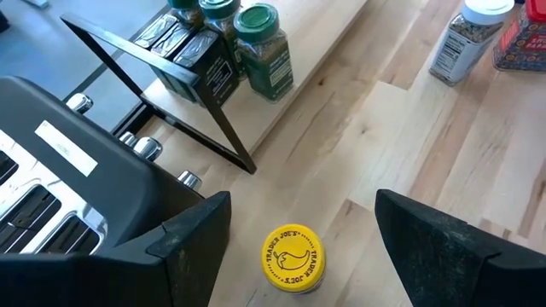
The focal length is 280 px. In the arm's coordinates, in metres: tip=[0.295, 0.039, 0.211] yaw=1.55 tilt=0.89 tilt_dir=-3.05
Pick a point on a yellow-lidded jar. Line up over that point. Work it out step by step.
Yellow-lidded jar: pixel (293, 257)
Where the gripper would land: (311, 257)
Gap right in the image ≈ -0.014 m
Gap up in the image ≈ 0.001 m
Image right, in the arm's axes = (cos(yaw), sin(yaw)) = (cos(1.55), sin(1.55)) = (0.021, 1.000)
Image up, in the arm's axes = (-sin(yaw), cos(yaw)) = (-1.000, 0.021)
Move = gap right × image right + gap up × image up = -0.014 × (0.021, 1.000) + 0.001 × (-1.000, 0.021) = (-0.001, -0.014) m
Goal = tip + move = (0.295, 0.039) + (-0.001, -0.014) = (0.294, 0.025) m
Distance to move = √((-0.001)² + (-0.014)²) = 0.014 m
Already lined up (within 0.02 m)? 0.014 < 0.02, so yes
